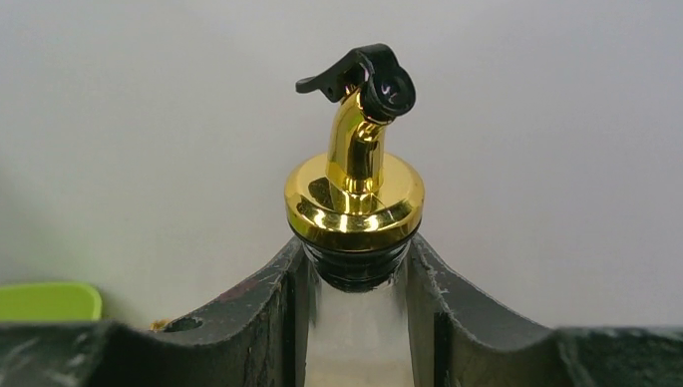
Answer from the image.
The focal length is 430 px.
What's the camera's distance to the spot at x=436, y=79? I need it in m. 0.363 m, roughly.
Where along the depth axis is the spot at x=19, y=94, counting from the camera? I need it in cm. That's 45.7 cm.
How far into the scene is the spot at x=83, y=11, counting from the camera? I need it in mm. I'd say 392 mm.
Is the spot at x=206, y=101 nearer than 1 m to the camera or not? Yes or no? Yes
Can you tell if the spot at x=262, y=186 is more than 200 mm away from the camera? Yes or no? Yes
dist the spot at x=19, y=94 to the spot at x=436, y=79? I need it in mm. It's about 420 mm.
